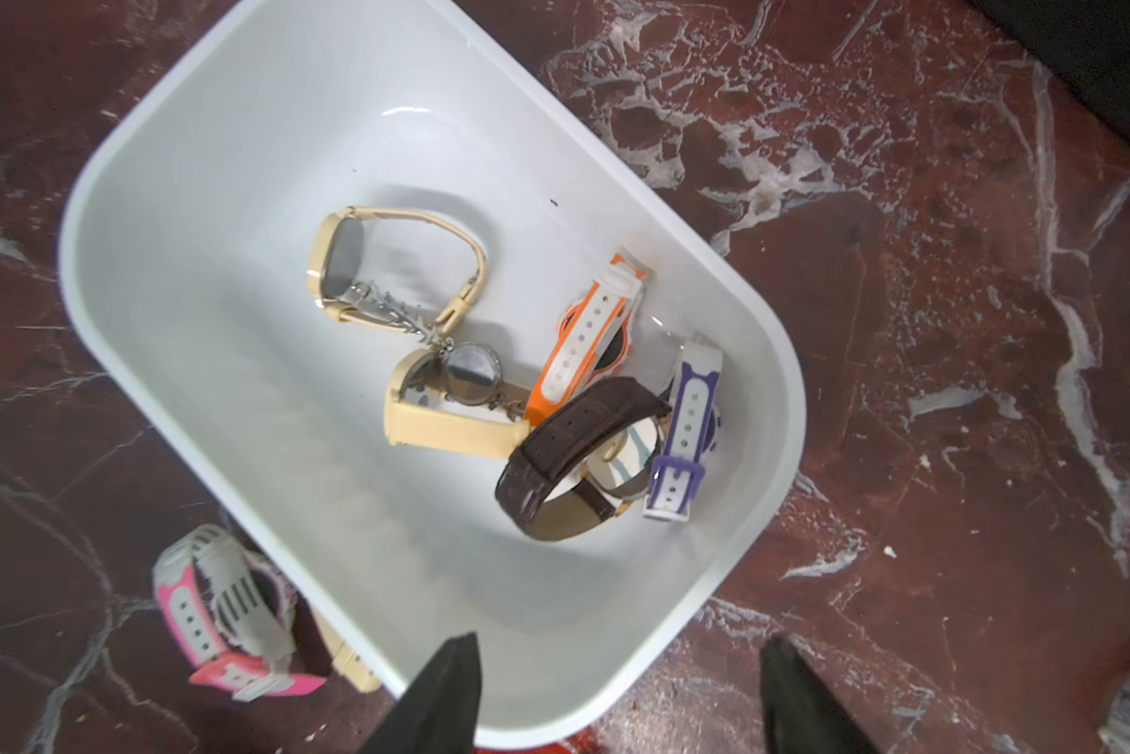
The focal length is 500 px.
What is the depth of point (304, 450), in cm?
19.4
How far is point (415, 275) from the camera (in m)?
0.227
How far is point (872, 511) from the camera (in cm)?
21.8
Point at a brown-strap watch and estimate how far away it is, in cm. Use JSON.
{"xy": [570, 459], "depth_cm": 16.5}
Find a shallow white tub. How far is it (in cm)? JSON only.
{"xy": [149, 145], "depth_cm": 17.8}
